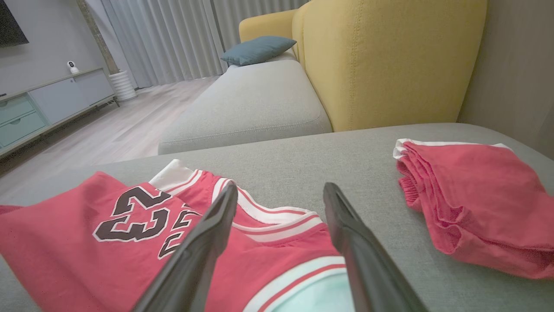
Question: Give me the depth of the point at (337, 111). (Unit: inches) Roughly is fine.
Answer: Around 24 in.

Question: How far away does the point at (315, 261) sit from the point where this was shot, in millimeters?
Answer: Around 175 mm.

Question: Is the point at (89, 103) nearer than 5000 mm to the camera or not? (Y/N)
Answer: Y.

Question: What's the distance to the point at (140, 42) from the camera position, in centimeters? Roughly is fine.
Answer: Around 329 cm.

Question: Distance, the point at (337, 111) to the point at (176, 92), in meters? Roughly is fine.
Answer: Around 2.91 m.

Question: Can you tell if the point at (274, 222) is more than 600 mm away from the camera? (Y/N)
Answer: N.

